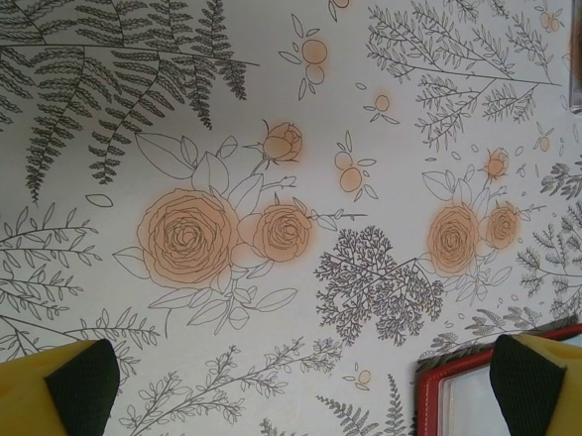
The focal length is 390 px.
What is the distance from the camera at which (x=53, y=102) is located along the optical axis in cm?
13.4

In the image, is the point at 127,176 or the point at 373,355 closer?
the point at 127,176

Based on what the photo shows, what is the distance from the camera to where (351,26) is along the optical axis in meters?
0.181

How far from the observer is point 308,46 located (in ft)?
0.567

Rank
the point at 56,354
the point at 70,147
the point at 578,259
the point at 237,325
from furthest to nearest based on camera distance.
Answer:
the point at 578,259
the point at 237,325
the point at 70,147
the point at 56,354

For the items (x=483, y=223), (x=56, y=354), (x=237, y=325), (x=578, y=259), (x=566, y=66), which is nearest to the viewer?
(x=56, y=354)

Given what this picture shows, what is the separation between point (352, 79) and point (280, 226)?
0.258 feet

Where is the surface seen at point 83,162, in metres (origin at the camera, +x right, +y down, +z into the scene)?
(-0.075, -0.020, 0.140)

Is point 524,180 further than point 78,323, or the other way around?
point 524,180

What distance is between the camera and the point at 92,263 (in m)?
0.144

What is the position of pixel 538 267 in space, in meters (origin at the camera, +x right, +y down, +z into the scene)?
(0.166, 0.033, 0.254)

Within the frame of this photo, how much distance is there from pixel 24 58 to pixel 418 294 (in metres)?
0.204

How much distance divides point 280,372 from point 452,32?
0.199 m

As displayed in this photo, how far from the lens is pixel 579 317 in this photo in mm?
278

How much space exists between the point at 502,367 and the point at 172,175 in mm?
126

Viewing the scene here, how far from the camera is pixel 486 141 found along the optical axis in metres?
0.224

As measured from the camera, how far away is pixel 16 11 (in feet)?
0.420

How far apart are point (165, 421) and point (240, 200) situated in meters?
0.096

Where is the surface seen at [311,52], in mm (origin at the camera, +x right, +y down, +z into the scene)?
(9, -75, 174)

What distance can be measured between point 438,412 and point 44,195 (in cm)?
22.0

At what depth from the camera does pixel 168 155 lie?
0.152 meters

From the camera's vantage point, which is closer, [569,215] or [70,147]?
[70,147]

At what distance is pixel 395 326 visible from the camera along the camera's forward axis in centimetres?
20.6
